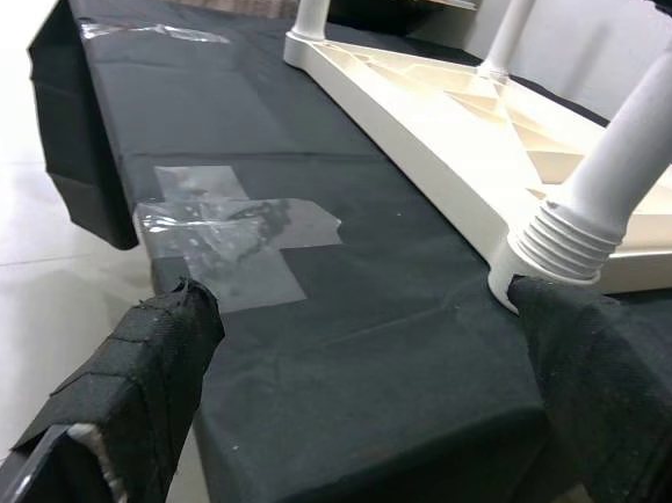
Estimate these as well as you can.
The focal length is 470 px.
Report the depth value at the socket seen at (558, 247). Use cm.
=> about 27.2 cm
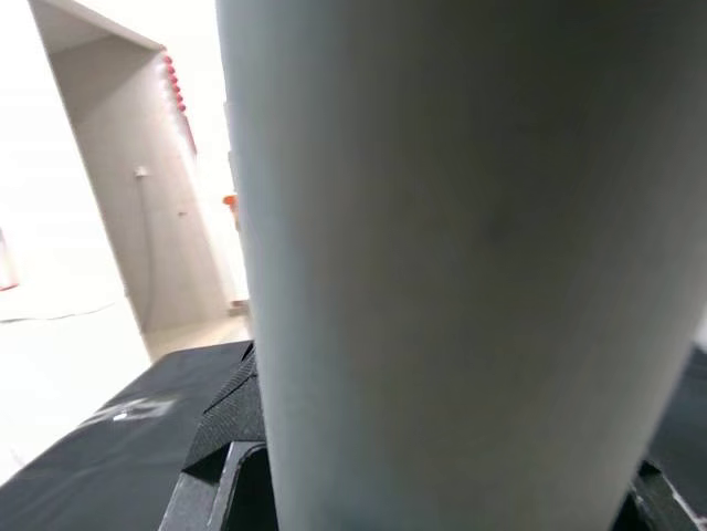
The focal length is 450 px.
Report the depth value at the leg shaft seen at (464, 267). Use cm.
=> about 4.5 cm
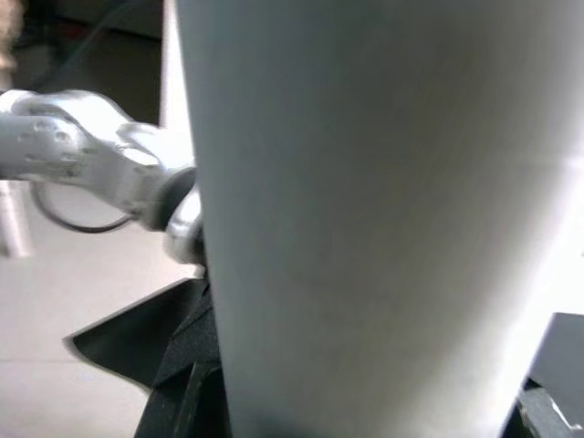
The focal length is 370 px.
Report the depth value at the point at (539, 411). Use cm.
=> about 6.4 cm
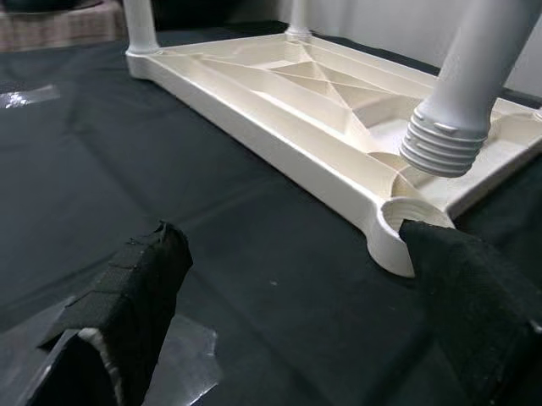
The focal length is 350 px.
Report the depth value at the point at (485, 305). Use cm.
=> about 6.8 cm
